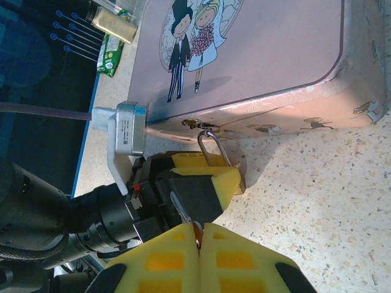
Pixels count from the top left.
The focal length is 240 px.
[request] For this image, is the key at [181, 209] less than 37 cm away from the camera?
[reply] yep
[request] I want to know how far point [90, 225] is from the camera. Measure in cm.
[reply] approx. 20.6 cm
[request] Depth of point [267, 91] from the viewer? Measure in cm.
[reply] approx. 14.1 cm
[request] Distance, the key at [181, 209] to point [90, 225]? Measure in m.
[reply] approx. 0.085 m
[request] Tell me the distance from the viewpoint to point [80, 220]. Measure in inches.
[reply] approx. 8.2 in
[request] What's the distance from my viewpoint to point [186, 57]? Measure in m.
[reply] approx. 0.214 m
